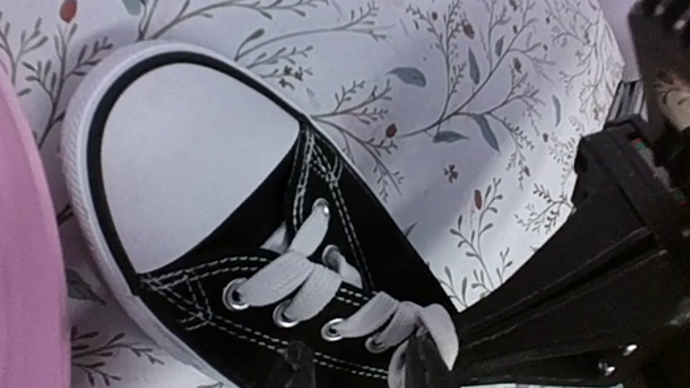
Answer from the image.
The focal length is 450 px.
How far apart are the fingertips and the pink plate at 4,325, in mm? 99 millimeters
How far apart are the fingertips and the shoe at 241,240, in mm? 45 millimeters
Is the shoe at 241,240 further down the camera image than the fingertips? no
